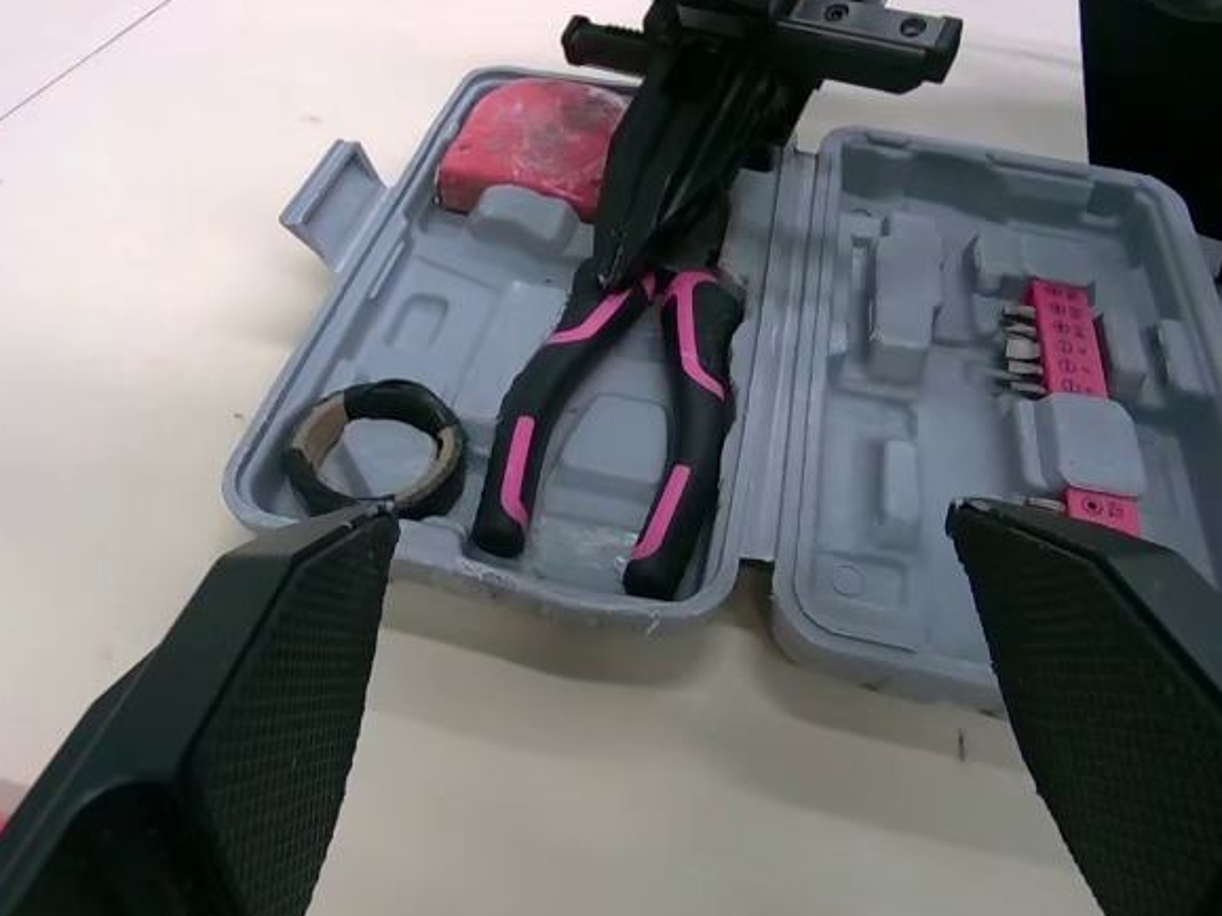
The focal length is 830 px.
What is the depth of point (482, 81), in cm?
29.5
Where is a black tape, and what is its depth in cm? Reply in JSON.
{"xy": [410, 404], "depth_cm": 20.9}
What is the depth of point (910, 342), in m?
0.23
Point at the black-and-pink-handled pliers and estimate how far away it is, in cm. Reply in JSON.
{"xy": [701, 309], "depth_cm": 22.5}
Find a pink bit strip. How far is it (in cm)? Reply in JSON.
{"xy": [663, 516], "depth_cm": 18.8}
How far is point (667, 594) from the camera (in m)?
0.18
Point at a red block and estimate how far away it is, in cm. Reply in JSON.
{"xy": [537, 136], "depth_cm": 26.9}
